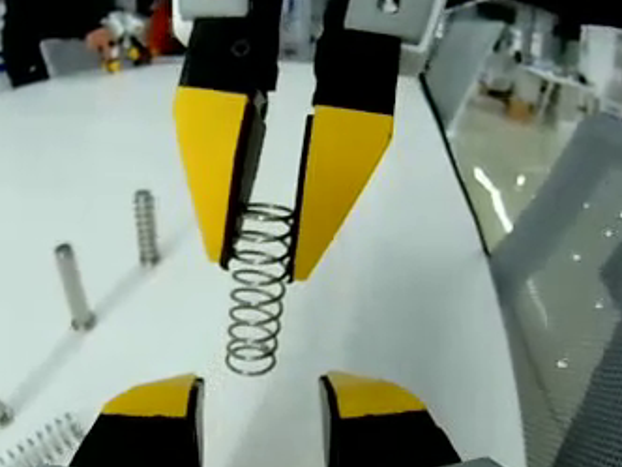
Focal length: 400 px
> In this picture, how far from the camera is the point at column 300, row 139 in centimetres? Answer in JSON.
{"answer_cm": 57.6}
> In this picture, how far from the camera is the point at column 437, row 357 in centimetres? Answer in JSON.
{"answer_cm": 22.8}
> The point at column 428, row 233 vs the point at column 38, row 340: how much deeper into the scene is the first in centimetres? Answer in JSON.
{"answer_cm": 16.7}
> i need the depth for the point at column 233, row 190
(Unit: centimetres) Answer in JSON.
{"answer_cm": 10.0}
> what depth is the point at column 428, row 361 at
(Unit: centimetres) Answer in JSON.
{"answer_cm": 22.5}
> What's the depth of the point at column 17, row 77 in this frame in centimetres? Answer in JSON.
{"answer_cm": 102.1}
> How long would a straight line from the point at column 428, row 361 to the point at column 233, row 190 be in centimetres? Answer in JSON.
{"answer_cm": 17.9}
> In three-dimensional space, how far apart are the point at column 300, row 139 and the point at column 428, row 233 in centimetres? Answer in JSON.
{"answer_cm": 28.3}
